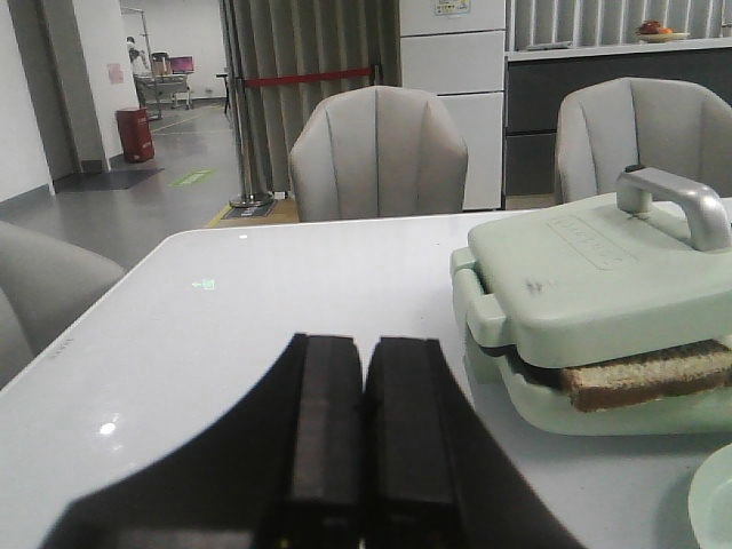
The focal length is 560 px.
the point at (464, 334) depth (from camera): 0.46 m.
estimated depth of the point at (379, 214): 1.63 m.
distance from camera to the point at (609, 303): 0.35 m.
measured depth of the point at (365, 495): 0.07 m.
